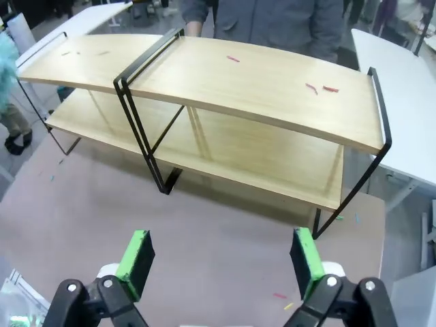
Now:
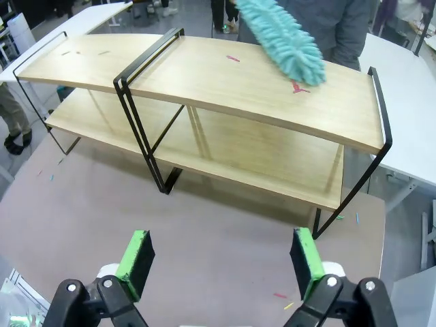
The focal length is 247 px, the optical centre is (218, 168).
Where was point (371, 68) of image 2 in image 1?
[371, 68]
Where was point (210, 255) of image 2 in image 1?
[210, 255]
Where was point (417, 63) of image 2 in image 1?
[417, 64]
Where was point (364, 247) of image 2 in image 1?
[363, 247]
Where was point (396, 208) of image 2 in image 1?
[396, 208]
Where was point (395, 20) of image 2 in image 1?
[395, 20]
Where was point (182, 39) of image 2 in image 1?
[182, 39]
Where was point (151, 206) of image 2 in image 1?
[151, 207]
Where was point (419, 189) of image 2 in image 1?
[419, 189]
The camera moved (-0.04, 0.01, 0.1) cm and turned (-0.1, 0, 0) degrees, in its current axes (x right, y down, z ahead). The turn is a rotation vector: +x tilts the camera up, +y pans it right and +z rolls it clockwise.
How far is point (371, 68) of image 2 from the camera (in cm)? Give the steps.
Match in image 1: (371, 68)
Lens distortion: too large to triangulate
Estimated depth ≈ 37.1 cm
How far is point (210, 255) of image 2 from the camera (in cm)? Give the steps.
Match in image 1: (210, 255)
Lens distortion: small
With the camera's turn undone = (210, 255) rotated by (0.1, 0, 0) degrees = (210, 255)
Parallax in x = 210 - 210 = 0 px, too small to triangulate
Estimated depth ≈ 55.0 cm
